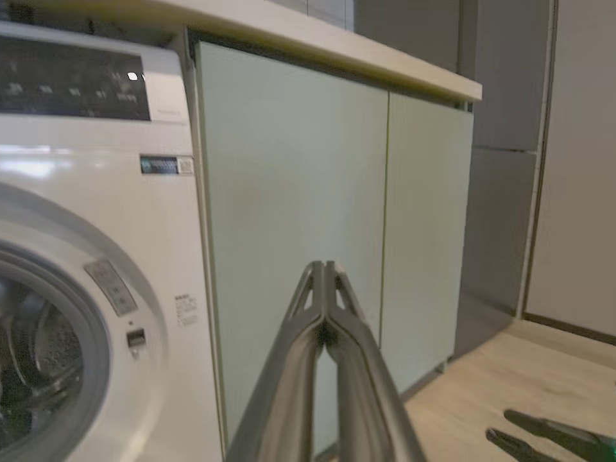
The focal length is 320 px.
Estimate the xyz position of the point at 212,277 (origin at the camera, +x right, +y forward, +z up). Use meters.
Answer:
(-0.132, 0.450, -0.066)

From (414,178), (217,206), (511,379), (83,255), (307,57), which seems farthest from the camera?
(511,379)

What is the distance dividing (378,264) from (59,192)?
21.57 inches

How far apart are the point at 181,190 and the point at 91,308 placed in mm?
175

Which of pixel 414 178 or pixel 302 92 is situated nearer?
pixel 302 92

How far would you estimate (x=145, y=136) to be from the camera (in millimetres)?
372

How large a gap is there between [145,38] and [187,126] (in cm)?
13.3

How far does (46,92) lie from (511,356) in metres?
1.571

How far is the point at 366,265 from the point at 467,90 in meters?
0.567

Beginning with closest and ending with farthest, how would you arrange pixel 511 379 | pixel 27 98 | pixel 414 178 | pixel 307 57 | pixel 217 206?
pixel 27 98 → pixel 217 206 → pixel 307 57 → pixel 414 178 → pixel 511 379

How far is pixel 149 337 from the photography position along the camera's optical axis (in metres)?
0.429

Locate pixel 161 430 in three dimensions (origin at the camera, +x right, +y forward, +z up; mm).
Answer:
(-205, 449, -281)

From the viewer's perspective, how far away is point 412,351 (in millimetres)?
824

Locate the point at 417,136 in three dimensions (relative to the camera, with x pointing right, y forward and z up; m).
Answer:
(0.245, 0.685, 0.209)

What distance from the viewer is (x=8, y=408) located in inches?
14.36

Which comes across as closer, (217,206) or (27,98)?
(27,98)

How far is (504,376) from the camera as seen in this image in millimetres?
1105

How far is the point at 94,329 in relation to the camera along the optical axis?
15.33 inches

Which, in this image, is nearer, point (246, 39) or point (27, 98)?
point (27, 98)

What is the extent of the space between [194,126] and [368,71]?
14.23 inches

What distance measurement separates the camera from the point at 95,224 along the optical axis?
0.364 metres

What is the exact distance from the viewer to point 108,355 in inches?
15.93

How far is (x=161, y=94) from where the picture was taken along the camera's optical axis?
0.378m
